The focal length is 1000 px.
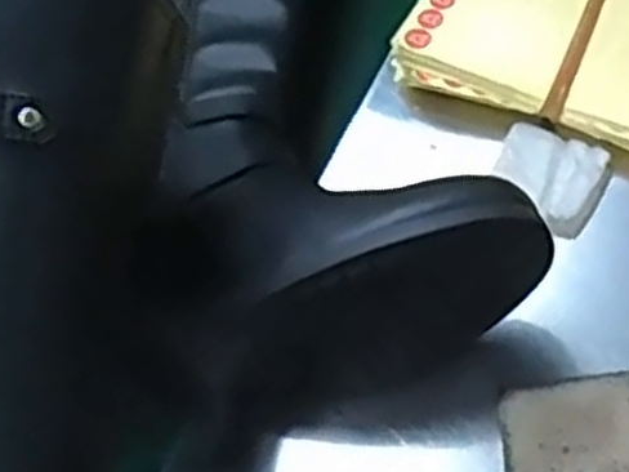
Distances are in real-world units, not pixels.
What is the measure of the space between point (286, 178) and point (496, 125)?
4.80 inches

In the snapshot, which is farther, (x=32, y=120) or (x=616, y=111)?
(x=616, y=111)

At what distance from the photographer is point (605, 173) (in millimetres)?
450

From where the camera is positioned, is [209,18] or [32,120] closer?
[32,120]

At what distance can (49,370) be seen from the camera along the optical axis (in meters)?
0.323

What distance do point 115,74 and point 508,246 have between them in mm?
151

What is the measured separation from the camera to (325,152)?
1.586 ft

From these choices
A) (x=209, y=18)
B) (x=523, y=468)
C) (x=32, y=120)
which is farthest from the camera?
(x=209, y=18)

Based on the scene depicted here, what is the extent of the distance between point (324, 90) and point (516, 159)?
106 millimetres

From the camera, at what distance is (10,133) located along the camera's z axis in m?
0.317

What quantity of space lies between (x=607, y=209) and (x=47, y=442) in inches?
10.59

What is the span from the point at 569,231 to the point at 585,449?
0.107 m

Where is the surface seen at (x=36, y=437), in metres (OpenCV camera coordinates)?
(-0.081, 0.060, 0.313)

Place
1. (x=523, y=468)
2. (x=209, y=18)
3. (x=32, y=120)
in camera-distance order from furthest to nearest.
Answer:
(x=209, y=18), (x=523, y=468), (x=32, y=120)

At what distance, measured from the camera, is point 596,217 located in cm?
45.5

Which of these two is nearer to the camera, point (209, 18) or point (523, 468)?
point (523, 468)

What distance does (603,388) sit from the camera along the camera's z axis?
0.391 metres

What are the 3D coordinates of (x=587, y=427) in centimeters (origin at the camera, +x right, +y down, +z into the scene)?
(10.8, 7.6, 38.5)

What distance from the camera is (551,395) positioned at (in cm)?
39.3

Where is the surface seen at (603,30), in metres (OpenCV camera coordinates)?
(0.142, -0.102, 0.475)

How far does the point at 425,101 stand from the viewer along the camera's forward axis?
1.635 feet

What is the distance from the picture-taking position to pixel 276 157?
43.7 cm

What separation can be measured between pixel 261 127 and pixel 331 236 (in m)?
0.100
